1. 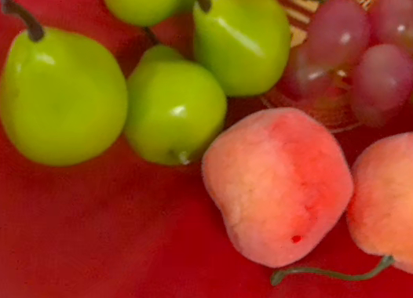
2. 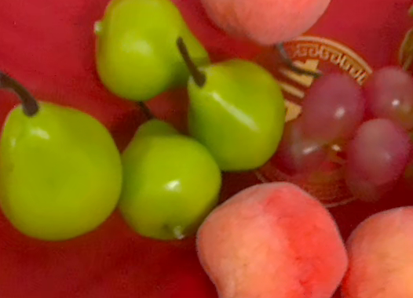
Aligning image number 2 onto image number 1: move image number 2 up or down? up
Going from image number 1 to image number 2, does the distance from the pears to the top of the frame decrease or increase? increase
